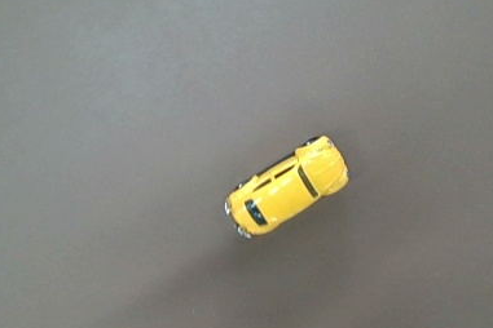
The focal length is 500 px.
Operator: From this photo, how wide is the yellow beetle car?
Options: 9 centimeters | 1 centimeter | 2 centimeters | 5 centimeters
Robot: 5 centimeters
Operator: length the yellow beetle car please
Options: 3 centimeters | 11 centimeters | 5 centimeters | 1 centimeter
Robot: 11 centimeters
